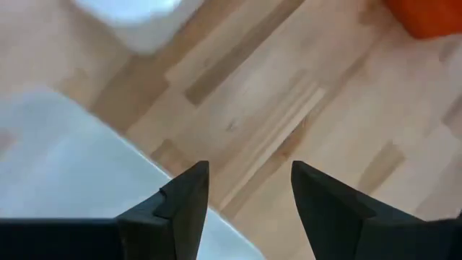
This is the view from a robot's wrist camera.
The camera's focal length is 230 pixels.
gripper-frame offset to the white basket located at (148, 23) (cm; positive means right and down and forward): (-9.2, -7.7, +15.1)
